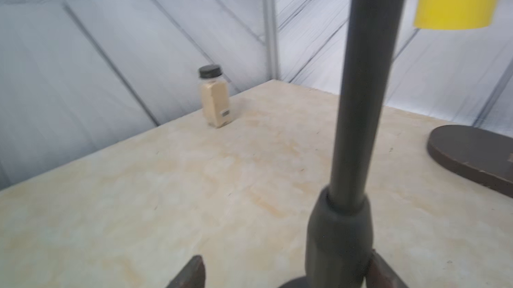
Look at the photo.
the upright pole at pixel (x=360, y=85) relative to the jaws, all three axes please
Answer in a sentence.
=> The move that takes the tool tip to the upright pole at pixel (x=360, y=85), in its own frame, is 18 mm right, 71 mm up and 7 mm back.
